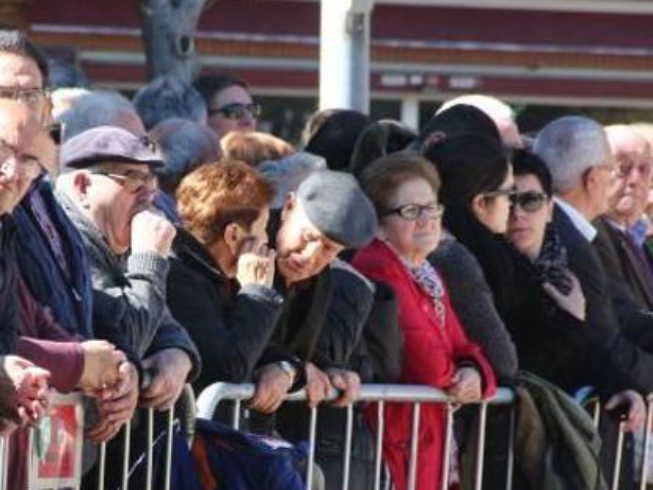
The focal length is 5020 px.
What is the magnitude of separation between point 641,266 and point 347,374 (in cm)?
365

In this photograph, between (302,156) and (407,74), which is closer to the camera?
(302,156)

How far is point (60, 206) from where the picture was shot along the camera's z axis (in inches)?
541

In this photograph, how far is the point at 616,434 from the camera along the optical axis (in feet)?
55.1

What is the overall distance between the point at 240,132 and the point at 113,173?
4265 millimetres

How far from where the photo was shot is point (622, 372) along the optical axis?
16649 millimetres

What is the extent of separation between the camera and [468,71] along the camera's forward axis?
159 feet

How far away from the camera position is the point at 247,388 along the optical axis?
1408 centimetres

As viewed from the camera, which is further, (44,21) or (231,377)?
(44,21)

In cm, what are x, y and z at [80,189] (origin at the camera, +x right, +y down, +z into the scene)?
(-69, -16, 1415)

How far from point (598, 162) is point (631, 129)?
1.41 metres

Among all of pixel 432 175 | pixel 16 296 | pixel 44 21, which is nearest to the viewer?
pixel 16 296

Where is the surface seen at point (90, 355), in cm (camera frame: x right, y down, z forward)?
(-60, 28, 1277)

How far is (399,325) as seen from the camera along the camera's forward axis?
15336 mm

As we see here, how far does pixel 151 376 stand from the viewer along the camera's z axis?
43.4 feet

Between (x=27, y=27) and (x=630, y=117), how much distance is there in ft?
23.7

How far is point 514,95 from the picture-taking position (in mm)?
48695

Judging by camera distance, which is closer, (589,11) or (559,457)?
(559,457)

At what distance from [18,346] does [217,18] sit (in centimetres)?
3379

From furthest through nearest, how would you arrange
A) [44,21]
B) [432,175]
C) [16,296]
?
[44,21], [432,175], [16,296]

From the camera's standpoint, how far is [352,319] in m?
14.8

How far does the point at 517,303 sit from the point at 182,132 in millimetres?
1306

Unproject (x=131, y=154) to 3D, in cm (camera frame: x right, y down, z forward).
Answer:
(-54, -25, 1394)
